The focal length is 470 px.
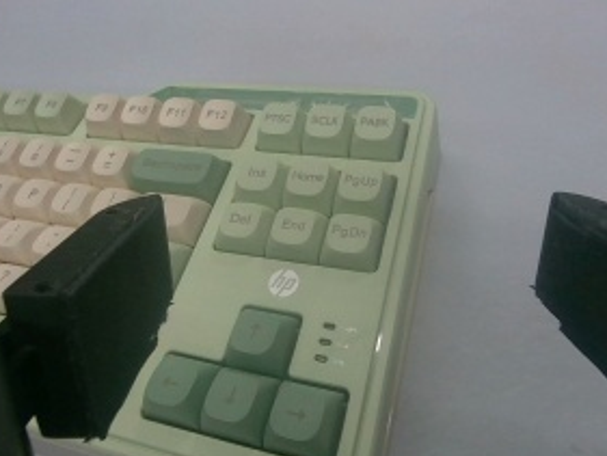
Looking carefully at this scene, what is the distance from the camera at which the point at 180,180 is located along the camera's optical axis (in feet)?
0.568

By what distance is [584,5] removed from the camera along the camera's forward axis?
0.251m

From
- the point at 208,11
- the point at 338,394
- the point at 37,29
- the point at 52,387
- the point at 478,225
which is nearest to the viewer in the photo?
the point at 52,387

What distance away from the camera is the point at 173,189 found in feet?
0.577

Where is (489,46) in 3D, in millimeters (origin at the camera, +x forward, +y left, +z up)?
(246, -100, 97)

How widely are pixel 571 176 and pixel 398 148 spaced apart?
0.256 ft

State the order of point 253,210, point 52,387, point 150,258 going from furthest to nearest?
point 253,210, point 150,258, point 52,387

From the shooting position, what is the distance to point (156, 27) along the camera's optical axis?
0.327 metres

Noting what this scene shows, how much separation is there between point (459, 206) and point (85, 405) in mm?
158

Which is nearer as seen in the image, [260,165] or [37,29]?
[260,165]

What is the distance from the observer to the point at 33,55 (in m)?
0.335

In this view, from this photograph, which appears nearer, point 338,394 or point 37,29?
point 338,394

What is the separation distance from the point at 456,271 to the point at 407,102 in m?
0.068

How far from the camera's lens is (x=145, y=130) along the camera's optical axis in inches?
7.77

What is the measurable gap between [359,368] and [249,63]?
0.678 feet

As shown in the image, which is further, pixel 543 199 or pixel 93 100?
pixel 93 100

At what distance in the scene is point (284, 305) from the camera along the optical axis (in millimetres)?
144

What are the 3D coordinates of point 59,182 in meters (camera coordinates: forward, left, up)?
(0.196, 0.100, 0.019)

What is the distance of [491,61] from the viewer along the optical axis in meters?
0.238

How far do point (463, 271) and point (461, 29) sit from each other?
0.157 m

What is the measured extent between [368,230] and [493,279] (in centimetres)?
5.5

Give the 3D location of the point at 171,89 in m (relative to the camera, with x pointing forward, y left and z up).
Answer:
(0.216, 0.060, 0.063)

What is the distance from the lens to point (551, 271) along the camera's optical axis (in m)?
0.091
